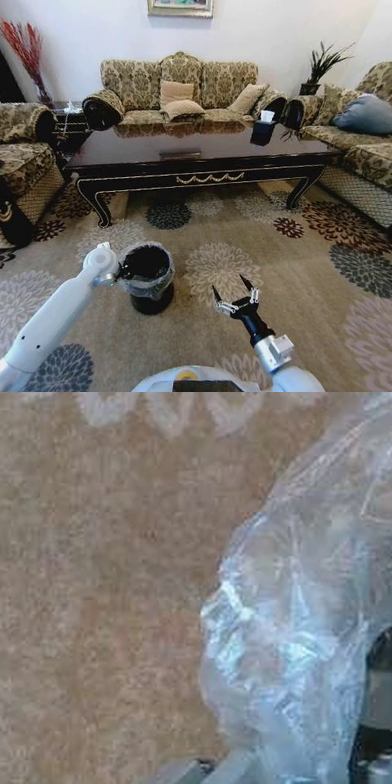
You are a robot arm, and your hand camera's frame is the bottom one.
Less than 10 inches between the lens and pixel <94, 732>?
No

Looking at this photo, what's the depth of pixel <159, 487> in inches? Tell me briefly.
18.7 inches or so.

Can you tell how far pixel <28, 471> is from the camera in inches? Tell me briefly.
Roughly 18.9 inches.

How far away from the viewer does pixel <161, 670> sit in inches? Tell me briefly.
Its depth is about 17.4 inches.

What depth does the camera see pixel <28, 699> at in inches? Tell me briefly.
17.3 inches.

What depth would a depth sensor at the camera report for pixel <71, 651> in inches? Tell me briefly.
That's 17.6 inches.

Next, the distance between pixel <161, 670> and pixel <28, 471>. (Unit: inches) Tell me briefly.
Roughly 6.2 inches in a straight line.

